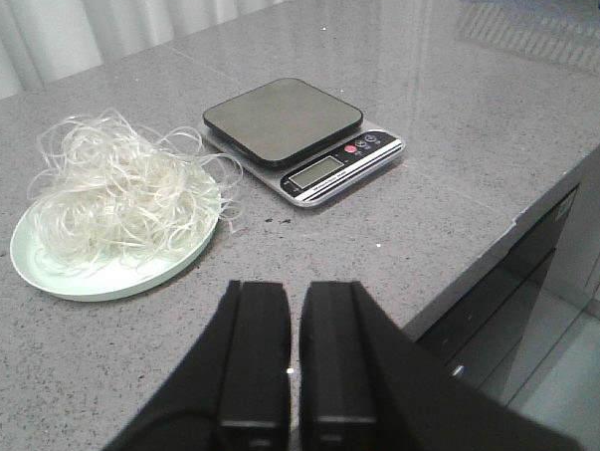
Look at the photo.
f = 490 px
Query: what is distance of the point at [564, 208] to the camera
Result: Its depth is about 0.558 m.
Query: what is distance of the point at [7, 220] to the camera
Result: Its depth is about 0.482 m.
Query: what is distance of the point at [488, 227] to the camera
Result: Its depth is about 0.428 m.
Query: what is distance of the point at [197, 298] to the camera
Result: Its depth is about 0.392 m.
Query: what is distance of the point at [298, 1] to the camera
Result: Its depth is about 0.931 m.
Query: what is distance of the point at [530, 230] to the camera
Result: Its depth is about 0.479 m.
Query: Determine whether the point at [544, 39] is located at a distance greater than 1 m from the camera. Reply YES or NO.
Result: NO
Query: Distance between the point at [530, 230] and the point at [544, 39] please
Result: roughly 0.390 m
